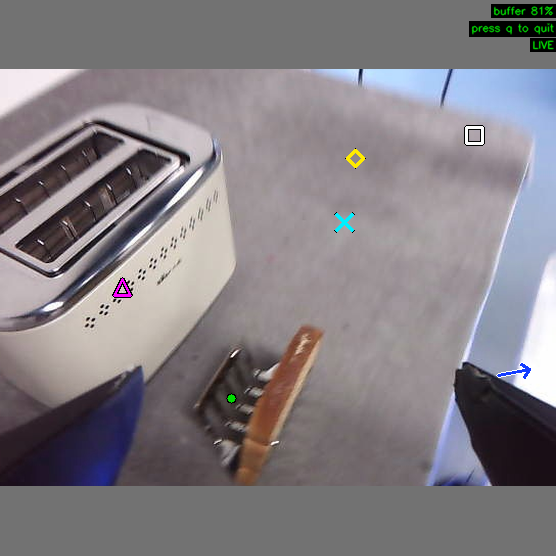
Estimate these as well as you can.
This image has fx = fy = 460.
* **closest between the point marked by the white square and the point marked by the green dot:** The point marked by the green dot
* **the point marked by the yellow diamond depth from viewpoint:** 0.71 m
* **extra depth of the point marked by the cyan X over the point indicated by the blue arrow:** 0.15 m
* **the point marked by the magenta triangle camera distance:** 0.36 m
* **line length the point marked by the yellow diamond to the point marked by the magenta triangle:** 0.46 m
